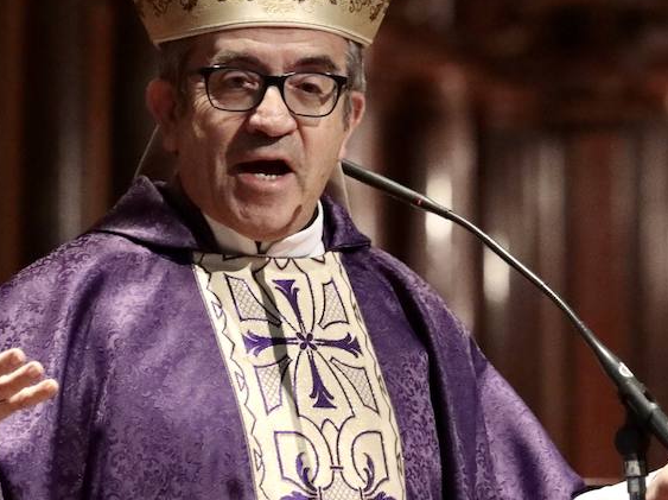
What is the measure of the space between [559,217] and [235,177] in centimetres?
2227

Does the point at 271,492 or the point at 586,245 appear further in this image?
the point at 586,245

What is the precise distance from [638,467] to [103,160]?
1387 centimetres

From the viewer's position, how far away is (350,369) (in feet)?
23.4

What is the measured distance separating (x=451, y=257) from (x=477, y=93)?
1743 millimetres

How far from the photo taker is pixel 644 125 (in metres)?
29.0

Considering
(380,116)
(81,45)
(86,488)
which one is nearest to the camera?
(86,488)

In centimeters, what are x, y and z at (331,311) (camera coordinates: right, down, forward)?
(0, 7, 721)

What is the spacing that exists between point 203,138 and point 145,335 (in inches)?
9.4

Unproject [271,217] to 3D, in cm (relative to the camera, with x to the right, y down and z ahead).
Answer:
(-7, -4, 697)

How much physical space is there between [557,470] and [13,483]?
92 centimetres

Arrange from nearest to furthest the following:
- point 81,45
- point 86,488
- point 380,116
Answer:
1. point 86,488
2. point 81,45
3. point 380,116

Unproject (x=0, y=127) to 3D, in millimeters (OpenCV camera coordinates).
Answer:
(-1076, -394, 19321)

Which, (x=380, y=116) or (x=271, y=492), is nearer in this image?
(x=271, y=492)

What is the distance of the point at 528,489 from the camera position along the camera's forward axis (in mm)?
7272

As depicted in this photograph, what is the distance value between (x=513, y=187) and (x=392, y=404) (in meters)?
22.1

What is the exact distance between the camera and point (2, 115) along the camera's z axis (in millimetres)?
19367

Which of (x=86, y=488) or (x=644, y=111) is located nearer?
(x=86, y=488)

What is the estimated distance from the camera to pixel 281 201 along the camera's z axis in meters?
6.95

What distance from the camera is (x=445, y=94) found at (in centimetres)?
2822

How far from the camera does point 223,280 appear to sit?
714 cm

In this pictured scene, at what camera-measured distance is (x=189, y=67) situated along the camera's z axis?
7.05 metres

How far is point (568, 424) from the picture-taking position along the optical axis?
2795 centimetres
